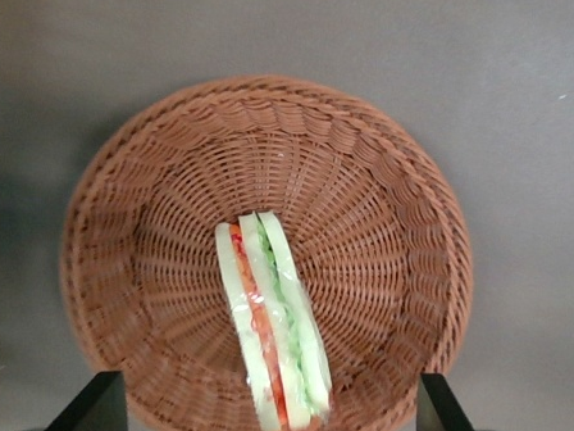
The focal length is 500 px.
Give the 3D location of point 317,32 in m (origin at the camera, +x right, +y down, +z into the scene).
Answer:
(0.022, -0.132, 0.360)

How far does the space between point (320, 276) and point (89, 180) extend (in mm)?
181

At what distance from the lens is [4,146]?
40.1 centimetres

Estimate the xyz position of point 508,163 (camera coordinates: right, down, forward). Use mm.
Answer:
(168, -39, 369)

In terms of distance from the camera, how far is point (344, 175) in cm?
37.2

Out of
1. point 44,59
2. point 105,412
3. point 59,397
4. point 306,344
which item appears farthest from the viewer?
point 59,397

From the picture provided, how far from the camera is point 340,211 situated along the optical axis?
0.376 m

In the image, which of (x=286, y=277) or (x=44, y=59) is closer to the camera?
(x=286, y=277)

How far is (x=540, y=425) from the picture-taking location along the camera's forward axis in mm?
417

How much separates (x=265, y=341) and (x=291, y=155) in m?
0.138

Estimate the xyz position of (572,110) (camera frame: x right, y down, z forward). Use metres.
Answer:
(0.211, -0.077, 0.356)

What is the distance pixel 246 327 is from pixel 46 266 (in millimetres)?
204

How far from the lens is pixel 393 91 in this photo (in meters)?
0.364

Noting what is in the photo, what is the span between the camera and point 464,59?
0.355m

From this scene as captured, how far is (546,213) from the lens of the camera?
375mm

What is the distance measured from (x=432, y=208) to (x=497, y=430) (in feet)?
0.754

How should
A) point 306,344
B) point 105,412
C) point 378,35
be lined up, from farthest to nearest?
point 378,35
point 306,344
point 105,412

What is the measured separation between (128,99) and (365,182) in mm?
190

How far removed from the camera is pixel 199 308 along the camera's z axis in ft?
1.313

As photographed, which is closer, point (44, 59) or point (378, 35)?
point (378, 35)

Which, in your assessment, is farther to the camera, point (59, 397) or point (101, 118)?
point (59, 397)

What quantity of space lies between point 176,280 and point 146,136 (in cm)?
11.9

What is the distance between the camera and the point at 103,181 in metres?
0.348
